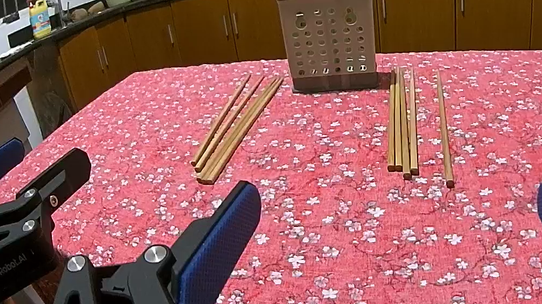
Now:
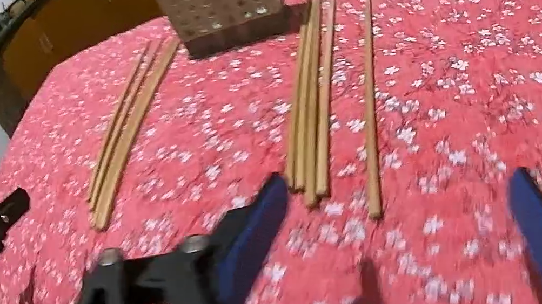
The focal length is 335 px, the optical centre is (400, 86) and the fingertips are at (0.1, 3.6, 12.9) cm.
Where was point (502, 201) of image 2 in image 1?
[529, 182]
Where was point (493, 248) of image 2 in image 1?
[523, 205]
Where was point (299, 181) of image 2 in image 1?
[398, 163]
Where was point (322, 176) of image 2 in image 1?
[414, 162]
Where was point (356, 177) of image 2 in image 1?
[436, 166]
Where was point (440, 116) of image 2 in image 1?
[490, 141]
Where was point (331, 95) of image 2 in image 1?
[417, 125]
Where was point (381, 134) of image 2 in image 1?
[452, 147]
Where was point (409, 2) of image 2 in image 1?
[468, 81]
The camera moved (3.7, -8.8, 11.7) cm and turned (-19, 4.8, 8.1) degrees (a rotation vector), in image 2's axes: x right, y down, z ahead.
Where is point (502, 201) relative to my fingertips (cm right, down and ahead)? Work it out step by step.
In image 1: (529, 182)
Lens distortion: significant, but it mostly cancels in the depth
Corrected for the turn = (529, 182) rotated by (19, -4.8, -8.1) degrees = (498, 52)
Shift in y = 52 - 201 = -149 px
Pixels from centre = 52 - 86 = -34 px
Depth = (focal length × move down - pixels from centre × move ahead) / shift = (335 × (-8.8) - (-34) × 11.7) / (-149) = (-2948 - (-397.8)) / (-149) = -2550.2 / (-149) = 17.1 cm
Right of the camera ≈ 5.7 cm
Down from the camera ≈ 6.4 cm
Offset = (right, down, depth) - fingertips = (5.7, 6.4, 17.1) - (0.1, 3.6, 12.9) = (5.6, 2.8, 4.2) cm
Is that point where the fingertips would close? no
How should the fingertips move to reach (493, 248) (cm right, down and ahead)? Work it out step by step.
In image 1: (523, 205)
Lens distortion: significant, but it mostly cancels in the depth
Corrected for the turn = (523, 205) rotated by (19, -4.8, -8.1) degrees = (493, 73)
Shift in y = 73 - 248 = -175 px
Pixels from centre = 73 - 86 = -13 px
Depth = (focal length × move down - pixels from centre × move ahead) / shift = (335 × (-8.8) - (-13) × 11.7) / (-175) = (-2948 - (-152.1)) / (-175) = -2795.9 / (-175) = 16.0 cm
Right of the camera ≈ 5.0 cm
Down from the camera ≈ 8.8 cm
Offset = (right, down, depth) - fingertips = (5.0, 8.8, 16.0) - (0.1, 3.6, 12.9) = (4.9, 5.2, 3.1) cm
Is that point where the fingertips would close? no
